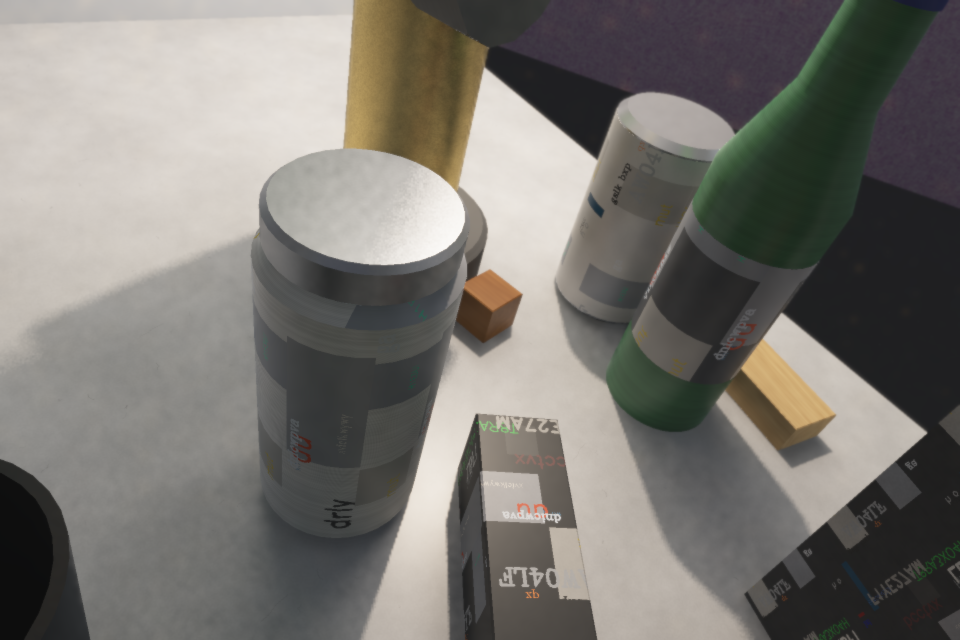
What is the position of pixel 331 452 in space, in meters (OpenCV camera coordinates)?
(-0.050, 0.045, 0.221)

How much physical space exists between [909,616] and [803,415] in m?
0.144

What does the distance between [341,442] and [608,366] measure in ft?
0.632

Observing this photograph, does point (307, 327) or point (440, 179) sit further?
point (440, 179)

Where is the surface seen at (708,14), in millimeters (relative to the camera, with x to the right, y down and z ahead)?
(915, -1223, 2618)

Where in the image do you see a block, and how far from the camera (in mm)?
(488, 305), 352 mm

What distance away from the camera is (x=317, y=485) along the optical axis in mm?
237

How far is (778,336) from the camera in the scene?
428mm

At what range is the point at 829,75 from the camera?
9.26 inches

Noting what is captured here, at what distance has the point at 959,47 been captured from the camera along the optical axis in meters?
2.415

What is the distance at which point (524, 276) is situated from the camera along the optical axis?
41.7 centimetres

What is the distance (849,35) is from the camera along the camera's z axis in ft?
0.745

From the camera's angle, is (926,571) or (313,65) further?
(313,65)

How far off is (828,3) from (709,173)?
2.743m

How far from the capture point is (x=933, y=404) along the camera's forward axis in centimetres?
178.9

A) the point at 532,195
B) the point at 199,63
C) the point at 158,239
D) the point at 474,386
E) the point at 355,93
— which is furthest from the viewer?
the point at 199,63

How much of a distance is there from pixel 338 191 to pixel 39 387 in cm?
19.5

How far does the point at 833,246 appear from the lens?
2.297 m
